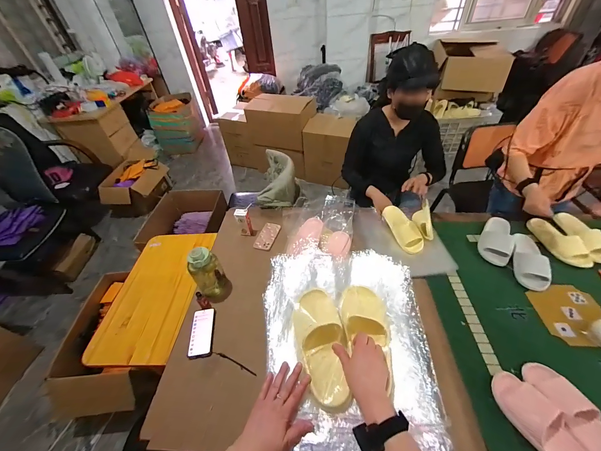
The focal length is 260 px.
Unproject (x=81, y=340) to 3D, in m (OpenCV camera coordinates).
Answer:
(-1.118, 0.588, 1.310)

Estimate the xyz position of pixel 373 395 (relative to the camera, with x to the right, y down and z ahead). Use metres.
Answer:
(0.128, 0.297, 0.450)

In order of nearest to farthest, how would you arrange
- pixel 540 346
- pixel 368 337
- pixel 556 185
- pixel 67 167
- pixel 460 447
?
1. pixel 368 337
2. pixel 460 447
3. pixel 540 346
4. pixel 556 185
5. pixel 67 167

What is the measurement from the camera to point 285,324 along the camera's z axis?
2.052ft

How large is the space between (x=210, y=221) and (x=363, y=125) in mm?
999

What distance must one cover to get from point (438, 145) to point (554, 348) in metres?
0.919

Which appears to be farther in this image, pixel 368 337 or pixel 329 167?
pixel 329 167

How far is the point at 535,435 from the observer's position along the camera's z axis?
629 millimetres

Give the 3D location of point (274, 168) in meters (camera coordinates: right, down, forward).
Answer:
(-0.171, -0.371, 1.661)

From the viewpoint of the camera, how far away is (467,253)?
1.110 meters

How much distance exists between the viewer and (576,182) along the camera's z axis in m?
1.153

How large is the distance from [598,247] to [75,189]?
301.3 cm

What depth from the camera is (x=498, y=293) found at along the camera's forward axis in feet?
3.170

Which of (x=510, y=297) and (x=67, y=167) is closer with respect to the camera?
(x=510, y=297)

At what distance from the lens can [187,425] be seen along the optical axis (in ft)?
2.368

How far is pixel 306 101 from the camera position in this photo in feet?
8.160

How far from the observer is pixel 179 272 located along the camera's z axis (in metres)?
1.118

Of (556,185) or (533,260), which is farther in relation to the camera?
(556,185)

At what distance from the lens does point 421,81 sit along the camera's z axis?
0.982 meters

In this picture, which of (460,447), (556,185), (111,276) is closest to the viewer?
(460,447)

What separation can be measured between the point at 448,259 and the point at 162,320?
3.737 feet

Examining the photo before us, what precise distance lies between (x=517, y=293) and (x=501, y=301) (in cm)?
7.7

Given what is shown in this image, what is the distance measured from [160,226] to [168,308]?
81.7 cm
